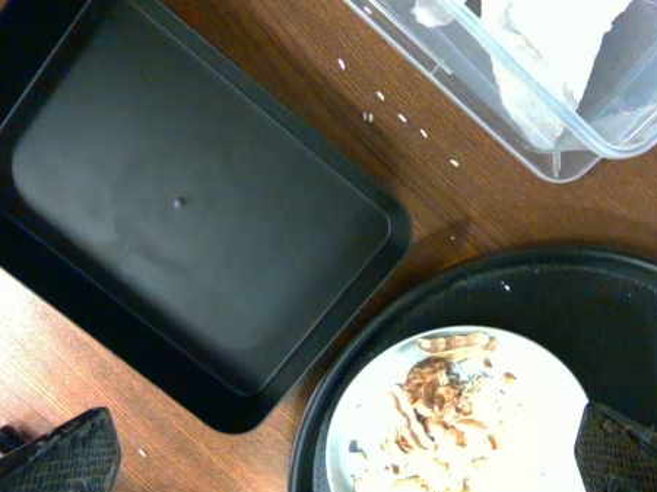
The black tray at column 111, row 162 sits 29.8 centimetres from the gripper's fingertips.
